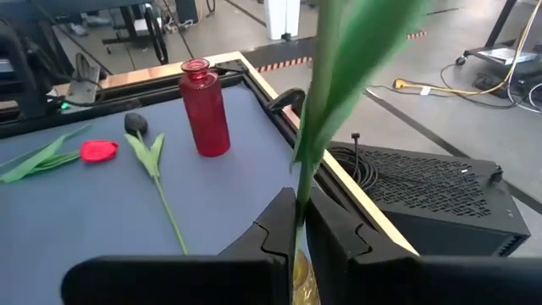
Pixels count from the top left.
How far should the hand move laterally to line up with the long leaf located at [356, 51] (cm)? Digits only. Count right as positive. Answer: +1.3
